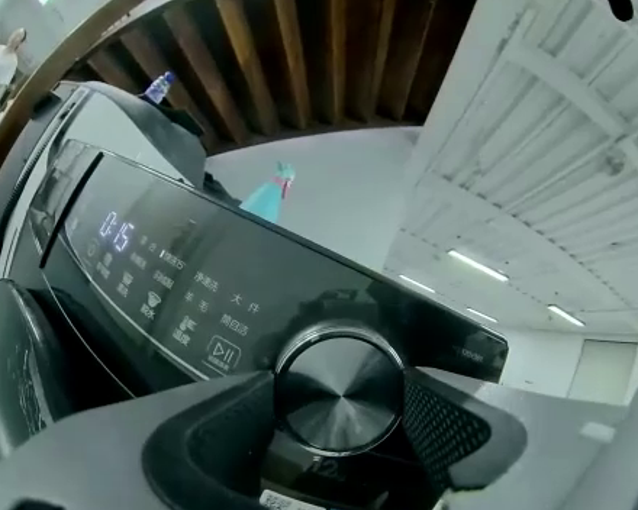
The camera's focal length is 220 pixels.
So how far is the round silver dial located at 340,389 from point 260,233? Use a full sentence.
The vector from the round silver dial located at 340,389 to point 260,233 has a length of 90 millimetres.
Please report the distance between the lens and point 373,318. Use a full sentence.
Point 373,318 is at a depth of 111 millimetres.
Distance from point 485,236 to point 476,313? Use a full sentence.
From point 476,313 to point 485,236 it is 4124 millimetres.
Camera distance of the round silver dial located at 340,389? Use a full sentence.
Along the camera's viewing axis, the round silver dial located at 340,389 is 85 millimetres out.
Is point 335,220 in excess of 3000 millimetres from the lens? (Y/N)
N.
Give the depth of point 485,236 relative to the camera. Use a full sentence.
Point 485,236 appears at a camera distance of 2787 millimetres.
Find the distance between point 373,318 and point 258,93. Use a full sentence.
A straight line from point 373,318 to point 258,93 would be 1743 millimetres long.
